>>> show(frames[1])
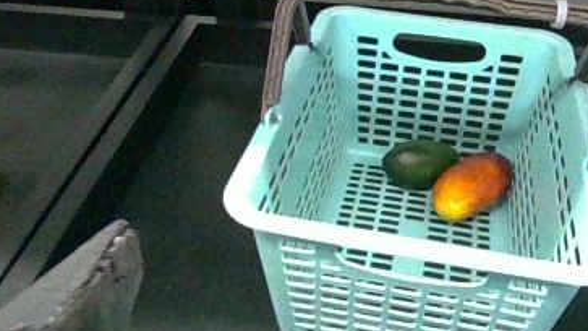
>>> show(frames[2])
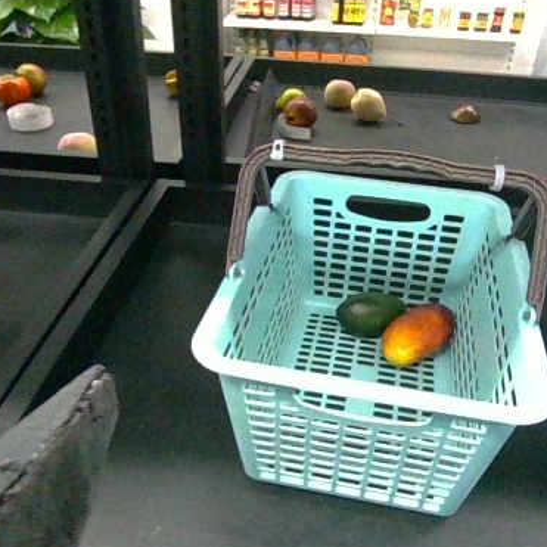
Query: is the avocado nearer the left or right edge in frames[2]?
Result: right
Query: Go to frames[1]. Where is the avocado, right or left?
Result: right
